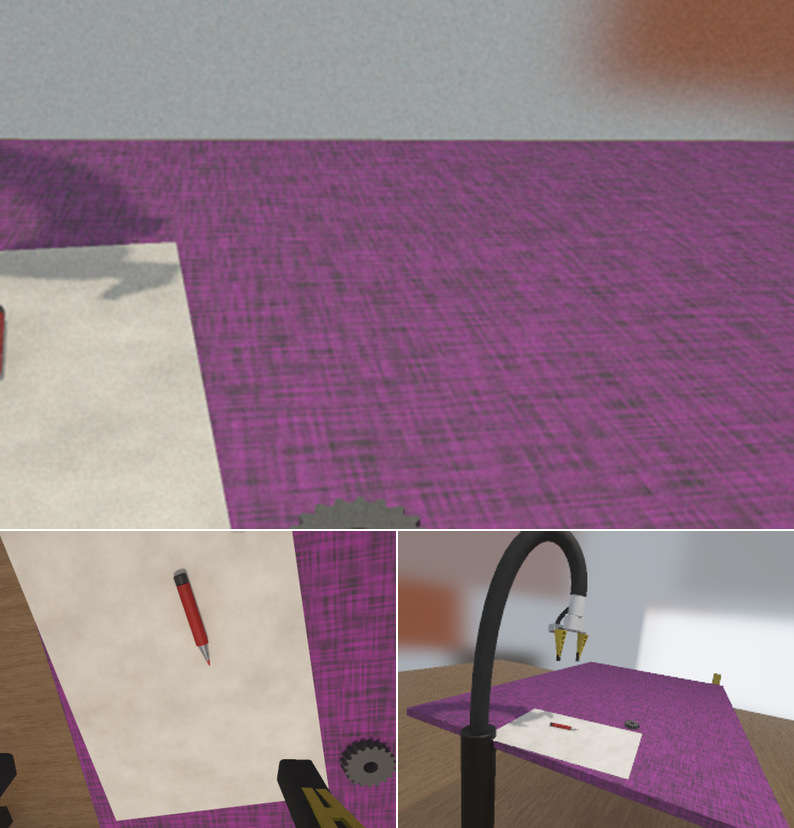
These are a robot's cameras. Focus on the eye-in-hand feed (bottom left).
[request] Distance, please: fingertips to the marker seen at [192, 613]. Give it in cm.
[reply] Estimated at 20.7 centimeters.
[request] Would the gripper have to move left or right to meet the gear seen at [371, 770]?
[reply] Confirmed: right.
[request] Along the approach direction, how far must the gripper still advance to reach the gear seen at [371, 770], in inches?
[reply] Roughly 7.5 inches.
